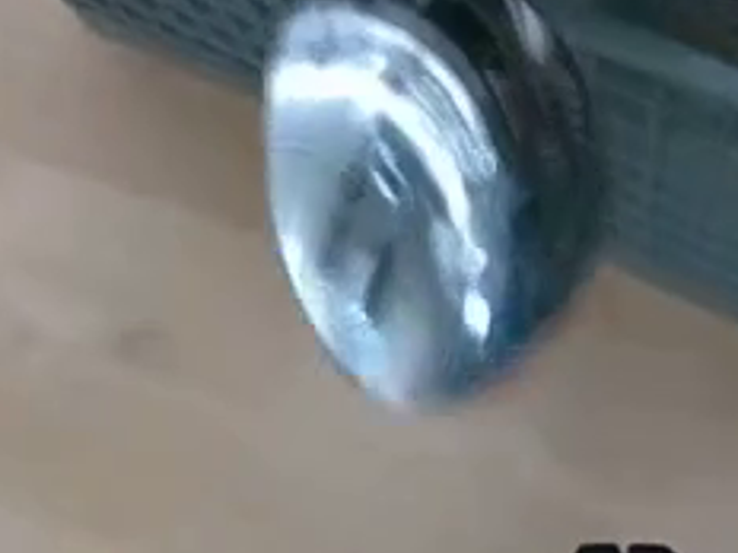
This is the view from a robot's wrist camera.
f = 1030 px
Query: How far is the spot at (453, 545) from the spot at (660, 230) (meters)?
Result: 0.099
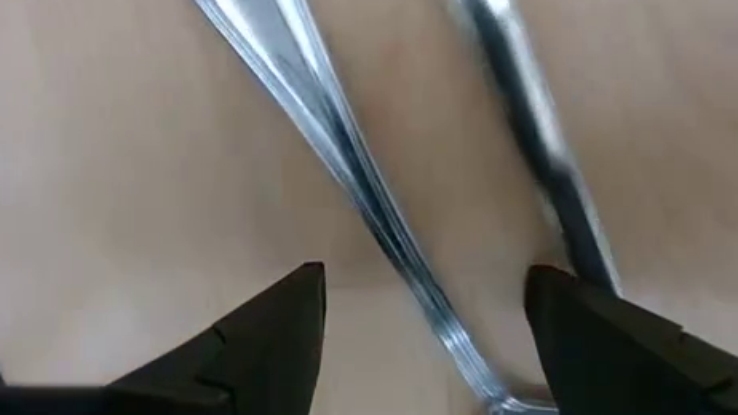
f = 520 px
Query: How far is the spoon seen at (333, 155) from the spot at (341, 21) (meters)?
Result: 0.025
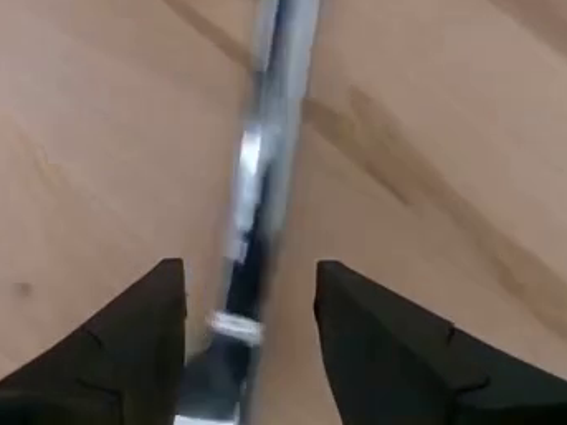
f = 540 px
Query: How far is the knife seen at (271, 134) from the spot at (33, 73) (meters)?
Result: 0.060
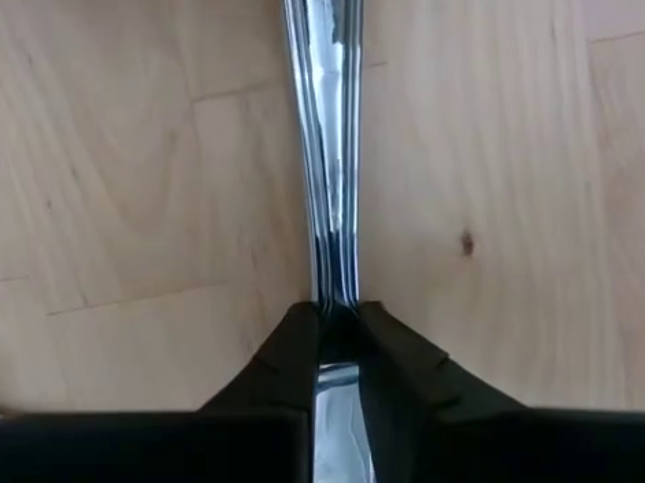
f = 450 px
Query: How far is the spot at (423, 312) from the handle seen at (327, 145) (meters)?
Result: 0.046
